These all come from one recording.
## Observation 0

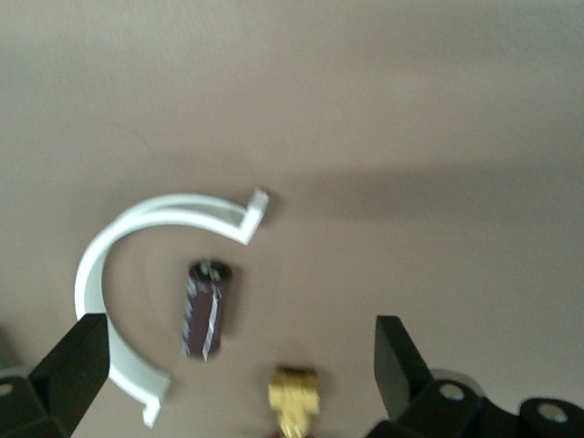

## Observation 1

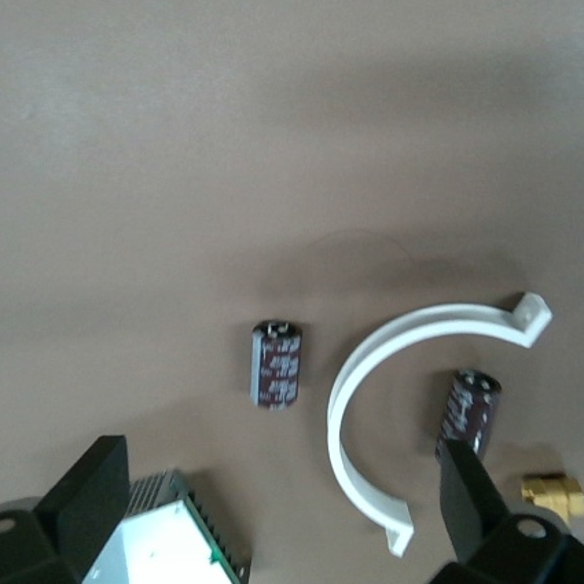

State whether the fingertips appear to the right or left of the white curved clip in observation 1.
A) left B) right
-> A
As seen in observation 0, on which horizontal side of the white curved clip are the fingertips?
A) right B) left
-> A
